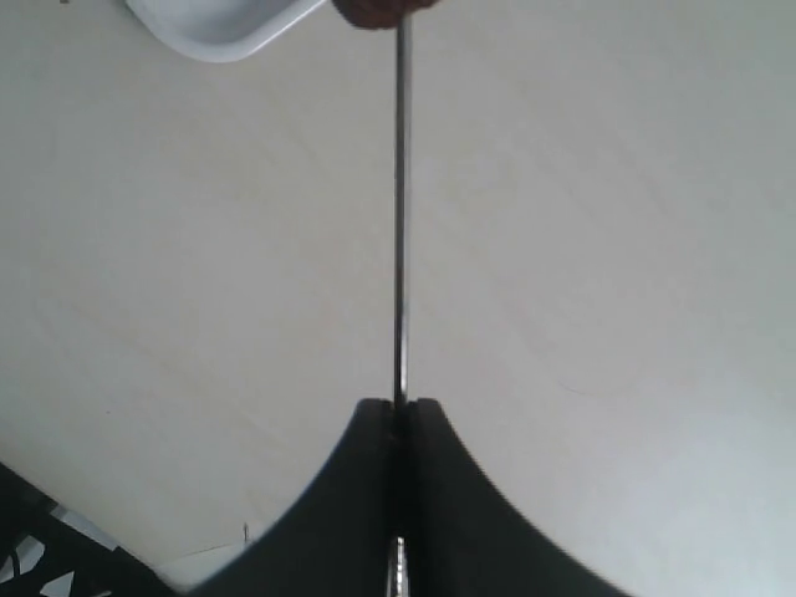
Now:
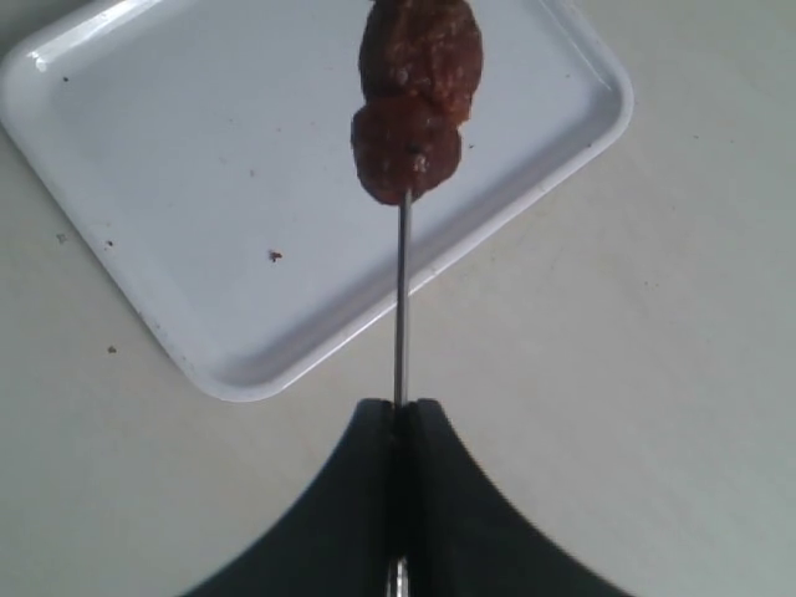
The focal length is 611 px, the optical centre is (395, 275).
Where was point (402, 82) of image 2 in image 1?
out of view
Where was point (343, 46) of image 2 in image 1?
out of view
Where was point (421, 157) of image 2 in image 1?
moved
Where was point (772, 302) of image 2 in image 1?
out of view
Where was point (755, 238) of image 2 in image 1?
out of view
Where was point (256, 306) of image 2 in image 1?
out of view
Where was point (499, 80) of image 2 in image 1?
out of view
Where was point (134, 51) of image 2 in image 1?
out of view
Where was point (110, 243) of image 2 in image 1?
out of view
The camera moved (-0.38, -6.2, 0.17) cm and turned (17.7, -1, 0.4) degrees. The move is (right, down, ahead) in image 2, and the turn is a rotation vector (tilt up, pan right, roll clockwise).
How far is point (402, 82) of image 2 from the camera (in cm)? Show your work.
Match in image 1: out of view, so can't triangulate
Depth ≈ 10.6 cm
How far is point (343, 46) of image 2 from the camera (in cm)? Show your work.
Match in image 1: out of view, so can't triangulate
Depth ≈ 30.8 cm
